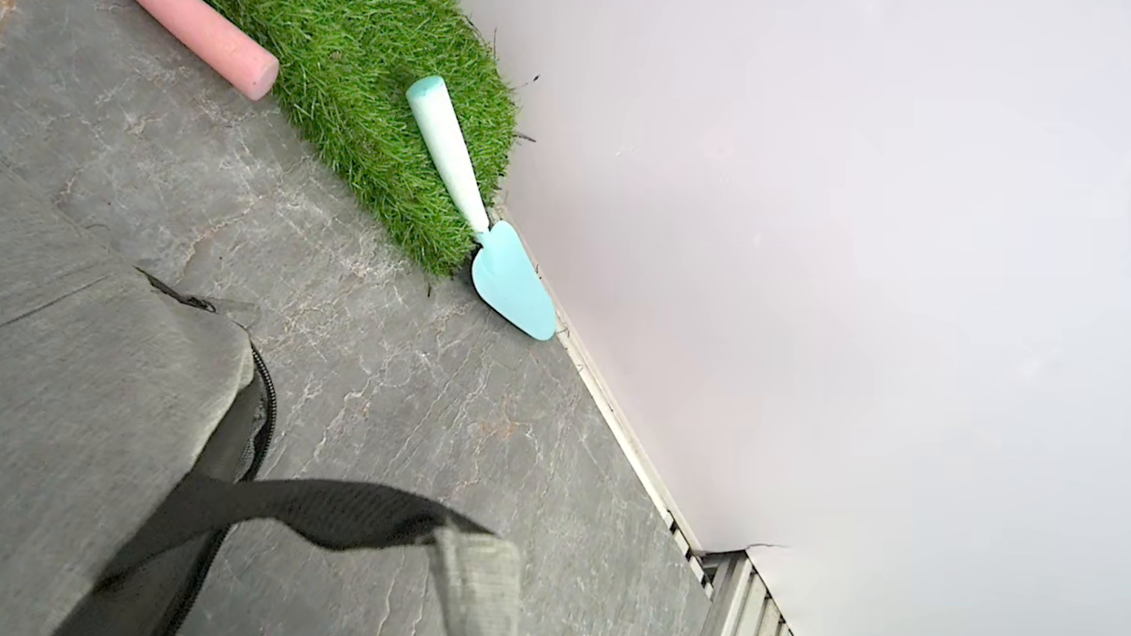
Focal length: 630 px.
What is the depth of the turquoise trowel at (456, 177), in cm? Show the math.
Real size ≈ 19.0 cm
Edges: (411, 86), (535, 338)
Size in the image = √((535 - 411)² + (338 - 86)²) = 281 px
Distance = focal length · real size / size in the image = 630 · 19.0 / 281 = 42.6 cm
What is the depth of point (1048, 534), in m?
0.465
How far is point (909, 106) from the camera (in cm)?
38.4
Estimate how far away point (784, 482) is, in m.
0.561
